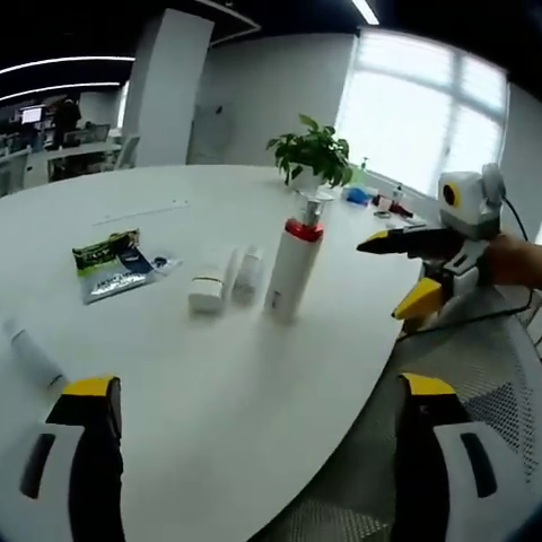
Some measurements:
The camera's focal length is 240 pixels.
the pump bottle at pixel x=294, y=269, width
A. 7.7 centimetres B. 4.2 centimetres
B.
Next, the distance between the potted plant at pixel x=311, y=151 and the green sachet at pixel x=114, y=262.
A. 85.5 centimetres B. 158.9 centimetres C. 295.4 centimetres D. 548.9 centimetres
A.
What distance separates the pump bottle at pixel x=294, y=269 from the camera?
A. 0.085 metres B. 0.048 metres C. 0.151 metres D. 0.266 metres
D.
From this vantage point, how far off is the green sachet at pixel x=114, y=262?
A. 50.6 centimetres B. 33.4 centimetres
B.
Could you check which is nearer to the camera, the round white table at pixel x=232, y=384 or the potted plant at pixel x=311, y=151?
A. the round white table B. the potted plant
A.
